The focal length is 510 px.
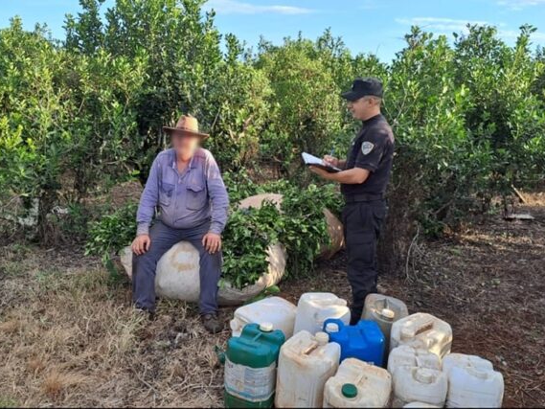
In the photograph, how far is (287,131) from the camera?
799 cm

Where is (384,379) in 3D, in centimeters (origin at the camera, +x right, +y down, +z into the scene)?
(59, 92, 270)

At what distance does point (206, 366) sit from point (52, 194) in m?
3.53

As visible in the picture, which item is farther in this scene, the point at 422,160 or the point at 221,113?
the point at 221,113

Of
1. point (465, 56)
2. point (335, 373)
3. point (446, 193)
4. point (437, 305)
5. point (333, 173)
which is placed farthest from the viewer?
point (465, 56)

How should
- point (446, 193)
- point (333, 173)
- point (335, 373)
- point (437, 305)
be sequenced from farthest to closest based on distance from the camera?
point (446, 193) > point (437, 305) > point (333, 173) > point (335, 373)

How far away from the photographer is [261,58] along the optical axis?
40.5ft

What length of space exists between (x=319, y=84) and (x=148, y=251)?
4.66 metres

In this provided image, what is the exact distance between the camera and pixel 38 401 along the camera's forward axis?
119 inches

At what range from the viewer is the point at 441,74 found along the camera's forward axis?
595 cm

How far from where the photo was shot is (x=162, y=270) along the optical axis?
431cm

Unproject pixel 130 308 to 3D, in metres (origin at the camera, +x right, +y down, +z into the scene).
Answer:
(-1.15, 0.85, 4.10)

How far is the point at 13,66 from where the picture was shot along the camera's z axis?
254 inches

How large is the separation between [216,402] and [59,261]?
10.7ft

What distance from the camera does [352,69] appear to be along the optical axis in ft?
26.0

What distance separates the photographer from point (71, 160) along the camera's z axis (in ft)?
19.4

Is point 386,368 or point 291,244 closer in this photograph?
point 386,368

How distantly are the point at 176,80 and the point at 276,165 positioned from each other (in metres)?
2.23

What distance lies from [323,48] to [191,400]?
1242 centimetres

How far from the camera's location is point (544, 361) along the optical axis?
12.4ft

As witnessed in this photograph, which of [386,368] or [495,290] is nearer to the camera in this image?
[386,368]

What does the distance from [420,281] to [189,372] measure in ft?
9.19

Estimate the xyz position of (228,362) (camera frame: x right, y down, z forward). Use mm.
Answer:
(-259, 926, 2983)
